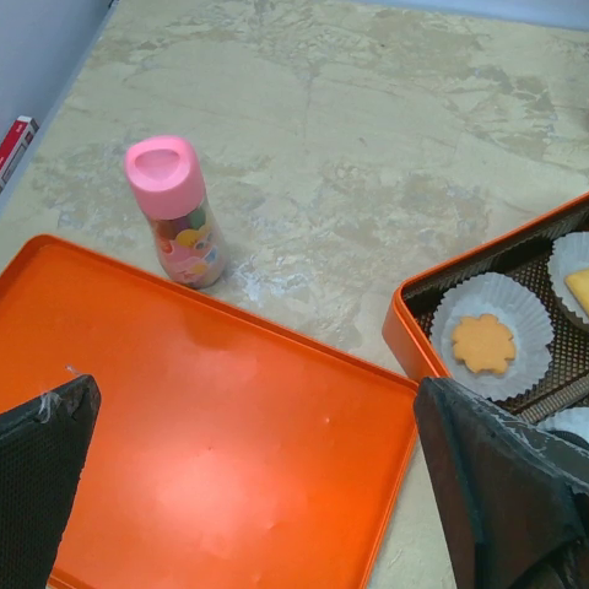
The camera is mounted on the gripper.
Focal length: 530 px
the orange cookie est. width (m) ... 0.041
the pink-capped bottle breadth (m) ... 0.036
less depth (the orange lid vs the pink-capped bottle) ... pink-capped bottle
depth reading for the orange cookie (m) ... 0.354
